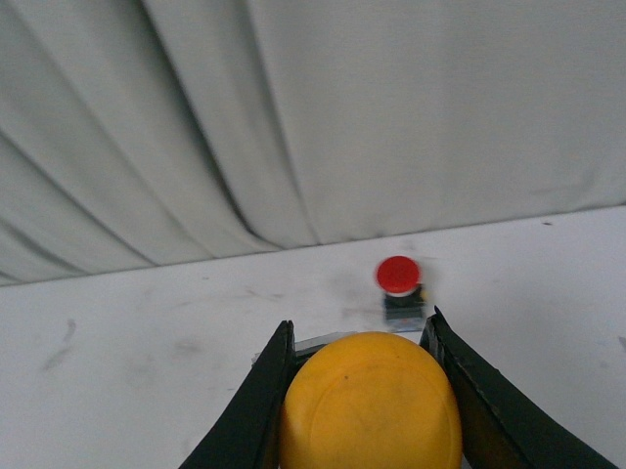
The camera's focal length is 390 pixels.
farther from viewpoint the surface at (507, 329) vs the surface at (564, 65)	the surface at (507, 329)
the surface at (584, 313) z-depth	33.5 cm
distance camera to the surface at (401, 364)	7.5 cm
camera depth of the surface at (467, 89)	29.0 cm
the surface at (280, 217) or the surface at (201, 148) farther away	the surface at (280, 217)
